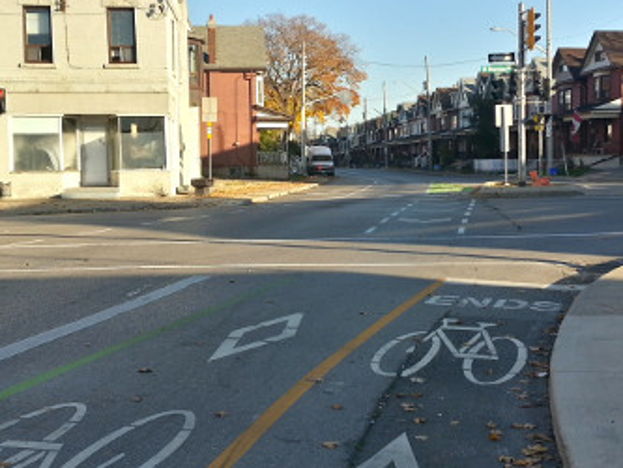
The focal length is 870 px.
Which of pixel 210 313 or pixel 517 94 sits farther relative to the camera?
pixel 517 94

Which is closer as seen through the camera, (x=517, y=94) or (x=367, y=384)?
(x=367, y=384)

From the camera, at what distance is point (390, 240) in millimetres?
16703

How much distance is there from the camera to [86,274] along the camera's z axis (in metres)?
12.5

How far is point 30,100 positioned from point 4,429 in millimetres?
26609

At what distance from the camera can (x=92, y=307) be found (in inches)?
391

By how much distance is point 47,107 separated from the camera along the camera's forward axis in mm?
30546

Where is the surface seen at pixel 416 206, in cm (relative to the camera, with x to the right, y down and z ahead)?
(320, -83, 2659)

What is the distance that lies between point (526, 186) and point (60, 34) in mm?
17815

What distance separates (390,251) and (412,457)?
971 centimetres

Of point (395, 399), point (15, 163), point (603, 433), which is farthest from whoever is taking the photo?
point (15, 163)

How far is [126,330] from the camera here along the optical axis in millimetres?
8730

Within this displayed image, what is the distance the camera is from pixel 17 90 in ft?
100

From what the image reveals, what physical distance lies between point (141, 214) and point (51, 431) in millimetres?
20672

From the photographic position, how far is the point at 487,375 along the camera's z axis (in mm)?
7074

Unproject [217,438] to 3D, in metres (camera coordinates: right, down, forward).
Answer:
(-0.59, 1.29, 5.50)

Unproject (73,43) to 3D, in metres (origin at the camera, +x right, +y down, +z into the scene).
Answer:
(-8.30, -6.64, 30.62)

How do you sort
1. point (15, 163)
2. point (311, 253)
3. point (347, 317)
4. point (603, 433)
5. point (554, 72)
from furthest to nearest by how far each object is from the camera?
1. point (554, 72)
2. point (15, 163)
3. point (311, 253)
4. point (347, 317)
5. point (603, 433)

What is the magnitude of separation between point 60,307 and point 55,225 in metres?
12.4

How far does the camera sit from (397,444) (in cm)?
542

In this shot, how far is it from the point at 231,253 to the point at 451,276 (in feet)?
14.3

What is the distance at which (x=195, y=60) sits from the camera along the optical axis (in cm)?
4385

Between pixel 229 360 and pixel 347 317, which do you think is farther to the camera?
pixel 347 317
